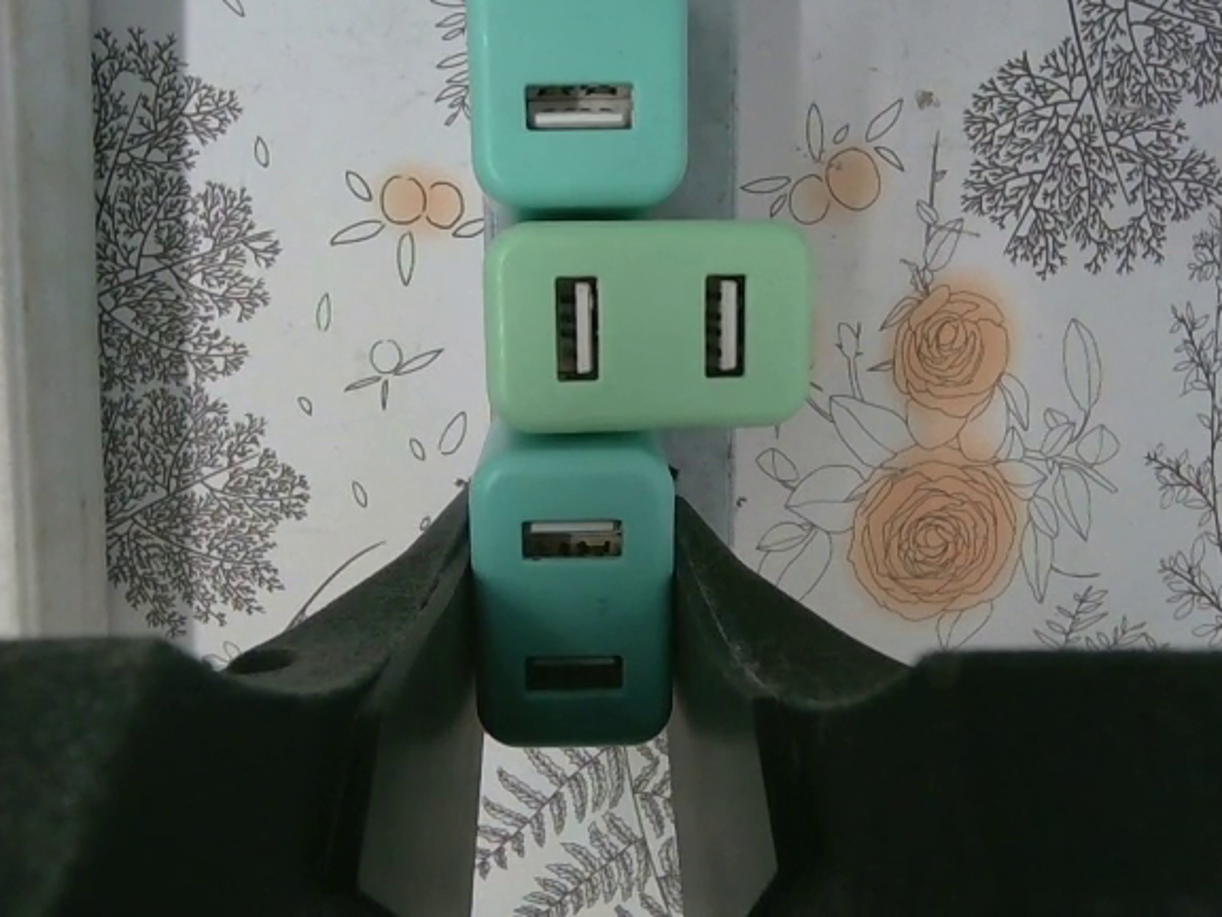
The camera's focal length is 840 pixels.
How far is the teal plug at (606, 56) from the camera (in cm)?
9.7
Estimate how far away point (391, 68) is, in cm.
16.2
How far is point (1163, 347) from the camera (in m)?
0.183
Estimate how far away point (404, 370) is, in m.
0.172
